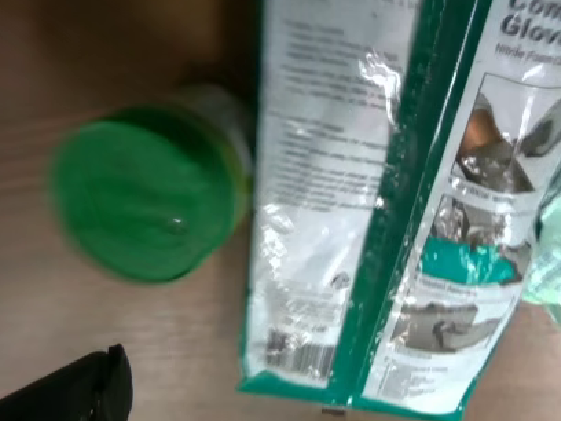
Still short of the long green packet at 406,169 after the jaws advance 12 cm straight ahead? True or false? false
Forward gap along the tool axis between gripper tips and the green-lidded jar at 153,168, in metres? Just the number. 0.080
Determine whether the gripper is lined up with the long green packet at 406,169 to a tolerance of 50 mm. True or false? true
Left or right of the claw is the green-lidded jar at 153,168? left
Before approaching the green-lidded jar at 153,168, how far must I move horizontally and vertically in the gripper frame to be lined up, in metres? 0.067 left / 0.021 up
